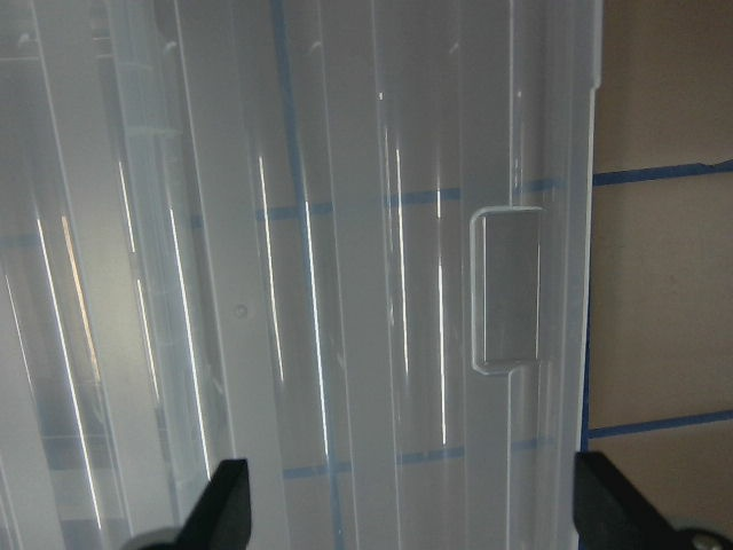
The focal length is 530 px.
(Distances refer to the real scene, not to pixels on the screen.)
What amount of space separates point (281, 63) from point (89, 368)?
29.4 cm

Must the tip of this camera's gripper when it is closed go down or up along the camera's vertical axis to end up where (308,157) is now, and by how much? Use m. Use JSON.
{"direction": "up", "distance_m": 0.151}

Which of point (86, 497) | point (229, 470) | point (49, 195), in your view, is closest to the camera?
point (229, 470)

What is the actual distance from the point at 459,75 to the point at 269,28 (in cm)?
15.0

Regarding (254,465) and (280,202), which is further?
(254,465)

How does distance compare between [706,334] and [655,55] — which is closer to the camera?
[655,55]

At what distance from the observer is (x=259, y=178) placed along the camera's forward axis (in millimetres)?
423

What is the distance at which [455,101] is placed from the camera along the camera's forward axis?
0.423 metres

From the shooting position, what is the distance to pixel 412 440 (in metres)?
0.490

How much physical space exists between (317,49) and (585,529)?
370 millimetres

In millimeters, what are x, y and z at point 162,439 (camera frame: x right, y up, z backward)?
(-181, -144, -466)

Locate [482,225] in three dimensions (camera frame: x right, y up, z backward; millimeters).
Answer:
(96, 42, -448)

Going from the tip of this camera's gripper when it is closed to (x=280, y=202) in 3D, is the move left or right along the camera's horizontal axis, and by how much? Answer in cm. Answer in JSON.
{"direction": "left", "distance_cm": 8.3}

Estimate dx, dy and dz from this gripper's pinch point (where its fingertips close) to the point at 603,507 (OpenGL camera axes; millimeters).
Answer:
(44, 2, 33)

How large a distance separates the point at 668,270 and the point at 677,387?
116 millimetres

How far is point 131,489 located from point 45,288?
193 millimetres

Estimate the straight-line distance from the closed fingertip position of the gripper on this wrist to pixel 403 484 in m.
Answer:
0.368

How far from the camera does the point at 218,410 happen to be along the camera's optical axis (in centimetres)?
46.5

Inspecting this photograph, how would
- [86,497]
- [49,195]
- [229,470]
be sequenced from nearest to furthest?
[229,470] → [49,195] → [86,497]

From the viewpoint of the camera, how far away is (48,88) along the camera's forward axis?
0.394 m

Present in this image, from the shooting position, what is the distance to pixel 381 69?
413 mm

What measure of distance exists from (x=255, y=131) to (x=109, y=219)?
0.442ft

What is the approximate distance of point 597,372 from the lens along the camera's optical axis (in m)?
0.490

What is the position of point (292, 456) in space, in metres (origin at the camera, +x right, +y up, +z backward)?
(-0.069, -0.165, -0.483)

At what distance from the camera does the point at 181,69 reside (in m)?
0.399

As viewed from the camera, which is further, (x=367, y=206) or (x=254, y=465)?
(x=254, y=465)

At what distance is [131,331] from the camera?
1.446 feet
